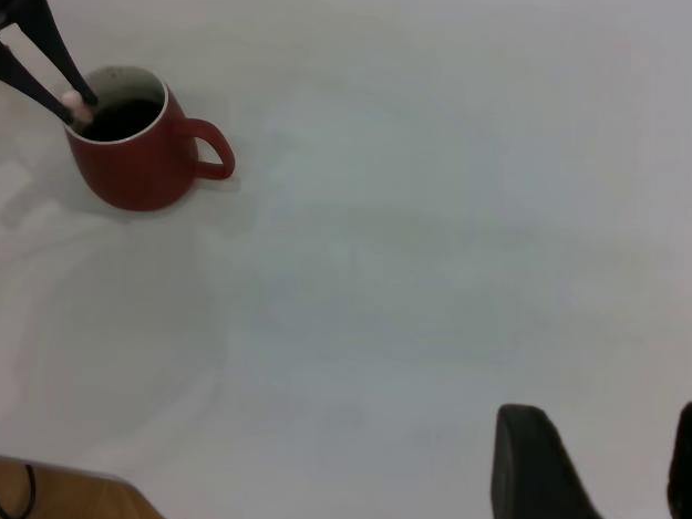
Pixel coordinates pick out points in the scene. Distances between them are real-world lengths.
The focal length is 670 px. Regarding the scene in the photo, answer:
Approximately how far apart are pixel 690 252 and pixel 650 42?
0.24 meters

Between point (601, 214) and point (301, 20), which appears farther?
point (301, 20)

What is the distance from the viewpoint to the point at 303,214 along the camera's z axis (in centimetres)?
57.8

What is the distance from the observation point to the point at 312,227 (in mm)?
571

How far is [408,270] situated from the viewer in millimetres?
551

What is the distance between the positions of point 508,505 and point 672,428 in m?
0.45

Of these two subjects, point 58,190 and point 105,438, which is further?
point 58,190

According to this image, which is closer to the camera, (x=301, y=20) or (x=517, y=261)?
(x=517, y=261)

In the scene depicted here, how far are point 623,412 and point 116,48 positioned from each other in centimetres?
56.5

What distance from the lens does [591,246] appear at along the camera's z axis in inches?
22.15

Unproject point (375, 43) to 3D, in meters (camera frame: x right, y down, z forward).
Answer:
(0.030, -0.216, 0.678)

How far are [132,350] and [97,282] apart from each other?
69 mm

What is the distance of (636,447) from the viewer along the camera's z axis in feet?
1.57

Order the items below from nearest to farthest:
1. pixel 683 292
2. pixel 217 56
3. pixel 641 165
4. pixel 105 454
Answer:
pixel 105 454 < pixel 683 292 < pixel 641 165 < pixel 217 56

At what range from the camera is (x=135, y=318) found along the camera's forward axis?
52.9 centimetres

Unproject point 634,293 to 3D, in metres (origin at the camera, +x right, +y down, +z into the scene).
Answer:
(0.229, 0.027, 0.540)

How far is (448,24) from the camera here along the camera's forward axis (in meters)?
0.69

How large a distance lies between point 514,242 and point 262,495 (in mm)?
283

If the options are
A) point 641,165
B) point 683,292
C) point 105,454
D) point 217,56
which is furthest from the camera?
point 217,56

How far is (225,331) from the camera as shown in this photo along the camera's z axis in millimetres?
524

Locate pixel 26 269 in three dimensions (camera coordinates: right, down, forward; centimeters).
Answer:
(-26.0, 0.8, 55.0)

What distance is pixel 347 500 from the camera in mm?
461

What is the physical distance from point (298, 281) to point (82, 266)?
6.97 inches
